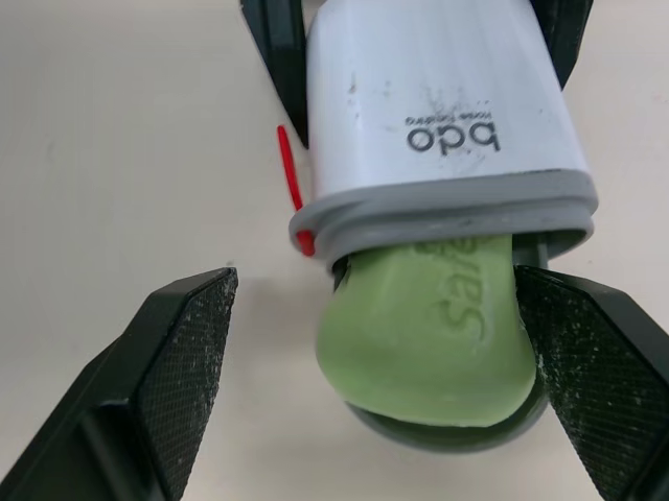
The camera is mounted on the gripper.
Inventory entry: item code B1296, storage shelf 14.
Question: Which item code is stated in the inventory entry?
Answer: The stated item code is B1296.

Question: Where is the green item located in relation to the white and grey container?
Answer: The green item is partly inside the open end of the white and grey container.

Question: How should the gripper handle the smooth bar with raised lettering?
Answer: It should grip the bar gently but securely by its sides, as its smooth surface may be slippery.

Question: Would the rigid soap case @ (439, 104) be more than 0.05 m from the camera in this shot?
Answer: yes

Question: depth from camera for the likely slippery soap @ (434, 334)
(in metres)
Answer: 0.082 m

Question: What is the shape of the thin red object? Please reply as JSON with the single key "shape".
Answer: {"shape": "long, thin strip"}

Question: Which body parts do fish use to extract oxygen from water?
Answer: Fish use their gills to extract oxygen from water.

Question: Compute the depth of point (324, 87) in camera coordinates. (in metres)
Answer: 0.096 m

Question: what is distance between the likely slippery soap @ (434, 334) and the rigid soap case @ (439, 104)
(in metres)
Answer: 0.050 m

